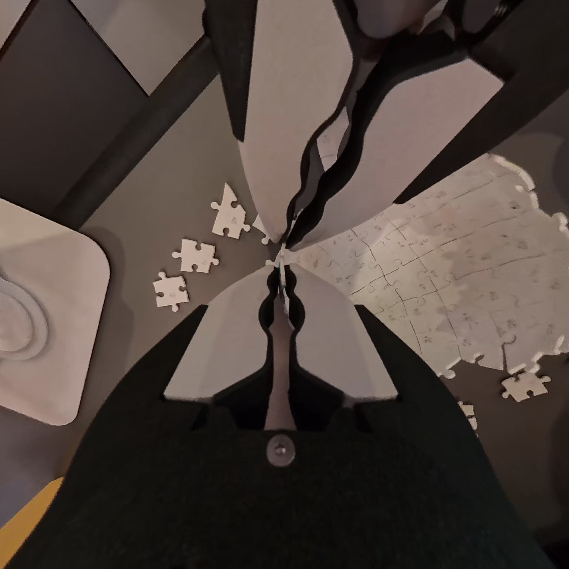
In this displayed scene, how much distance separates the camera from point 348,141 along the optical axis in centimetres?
8.6

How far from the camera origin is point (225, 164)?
188 mm

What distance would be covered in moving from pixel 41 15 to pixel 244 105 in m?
0.233

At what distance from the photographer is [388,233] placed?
17.9cm

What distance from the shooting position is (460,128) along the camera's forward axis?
2.68 inches

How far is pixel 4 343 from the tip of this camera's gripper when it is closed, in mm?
294

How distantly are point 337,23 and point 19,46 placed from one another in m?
0.265

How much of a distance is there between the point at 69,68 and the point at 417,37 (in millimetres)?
244

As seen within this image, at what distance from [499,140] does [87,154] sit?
261mm

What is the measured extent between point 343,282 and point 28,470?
0.446 m

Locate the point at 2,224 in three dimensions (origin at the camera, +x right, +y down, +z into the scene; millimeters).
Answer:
(-247, -52, 209)

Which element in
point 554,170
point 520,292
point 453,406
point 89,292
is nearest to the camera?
point 453,406

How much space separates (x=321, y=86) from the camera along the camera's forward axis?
0.215 ft

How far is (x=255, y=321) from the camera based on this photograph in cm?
8.7

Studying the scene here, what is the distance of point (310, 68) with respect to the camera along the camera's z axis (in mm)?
63

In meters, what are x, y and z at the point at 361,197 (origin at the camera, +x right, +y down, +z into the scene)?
(0.029, -0.033, 0.090)

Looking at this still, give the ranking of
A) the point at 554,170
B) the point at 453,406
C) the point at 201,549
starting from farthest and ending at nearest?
the point at 554,170, the point at 453,406, the point at 201,549

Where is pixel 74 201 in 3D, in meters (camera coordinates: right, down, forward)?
(-0.179, -0.071, 0.204)

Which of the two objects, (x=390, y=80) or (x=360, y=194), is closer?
(x=390, y=80)

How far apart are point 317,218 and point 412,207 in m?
0.099

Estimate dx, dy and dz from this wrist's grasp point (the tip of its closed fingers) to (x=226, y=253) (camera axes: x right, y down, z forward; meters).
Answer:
(-0.049, -0.017, 0.064)

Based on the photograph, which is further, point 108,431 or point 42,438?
point 42,438

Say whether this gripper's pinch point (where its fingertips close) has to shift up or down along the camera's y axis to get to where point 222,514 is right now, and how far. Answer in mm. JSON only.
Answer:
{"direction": "down", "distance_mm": 49}

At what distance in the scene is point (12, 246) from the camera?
0.214m

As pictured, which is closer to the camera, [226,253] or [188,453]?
[188,453]

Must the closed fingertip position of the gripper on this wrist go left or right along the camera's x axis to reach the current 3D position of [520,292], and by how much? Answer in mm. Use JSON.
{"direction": "right", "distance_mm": 126}

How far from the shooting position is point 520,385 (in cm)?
21.8
